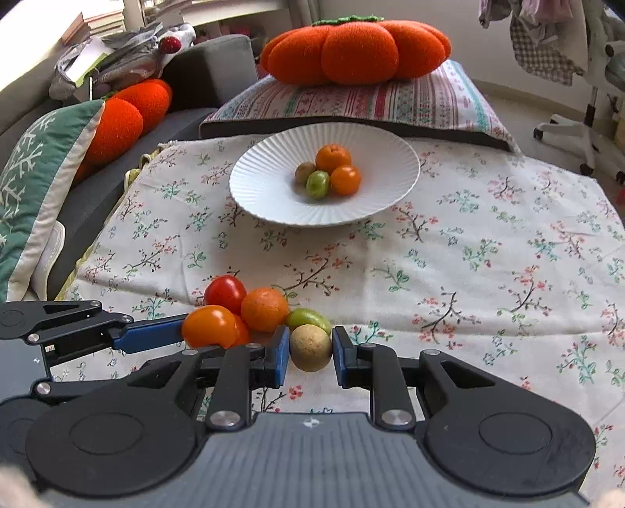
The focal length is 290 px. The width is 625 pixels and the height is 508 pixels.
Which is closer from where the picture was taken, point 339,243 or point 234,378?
point 234,378

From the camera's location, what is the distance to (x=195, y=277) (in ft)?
0.910

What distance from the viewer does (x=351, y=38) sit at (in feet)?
1.089

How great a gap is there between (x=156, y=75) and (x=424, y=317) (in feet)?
2.435

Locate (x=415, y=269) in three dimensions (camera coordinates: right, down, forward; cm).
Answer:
(9.3, 0.3, 24.5)

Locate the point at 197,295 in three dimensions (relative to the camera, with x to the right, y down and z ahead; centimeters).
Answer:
(-10.9, 2.9, 26.3)

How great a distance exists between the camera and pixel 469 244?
256 mm

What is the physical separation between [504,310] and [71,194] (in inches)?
27.06

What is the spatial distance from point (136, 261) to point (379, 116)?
39.1 centimetres

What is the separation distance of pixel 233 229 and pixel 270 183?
6.9cm

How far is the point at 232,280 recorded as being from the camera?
0.780 ft

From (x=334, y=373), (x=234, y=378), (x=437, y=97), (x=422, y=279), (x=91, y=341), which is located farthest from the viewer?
(x=437, y=97)

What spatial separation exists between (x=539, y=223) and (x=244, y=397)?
35.1 cm

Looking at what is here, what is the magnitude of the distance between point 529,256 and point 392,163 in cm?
18.4

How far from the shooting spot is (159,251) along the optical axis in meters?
0.316

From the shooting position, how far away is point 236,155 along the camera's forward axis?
42.7 cm

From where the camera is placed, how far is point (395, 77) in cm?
42.2

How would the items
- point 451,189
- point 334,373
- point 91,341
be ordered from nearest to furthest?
point 91,341 → point 334,373 → point 451,189

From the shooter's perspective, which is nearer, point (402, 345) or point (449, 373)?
point (449, 373)

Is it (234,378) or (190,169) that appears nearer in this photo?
(234,378)

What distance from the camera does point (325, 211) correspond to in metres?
0.289

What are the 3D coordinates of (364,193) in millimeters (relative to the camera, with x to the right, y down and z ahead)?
(59, -79, 307)

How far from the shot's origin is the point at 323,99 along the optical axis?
0.425 meters
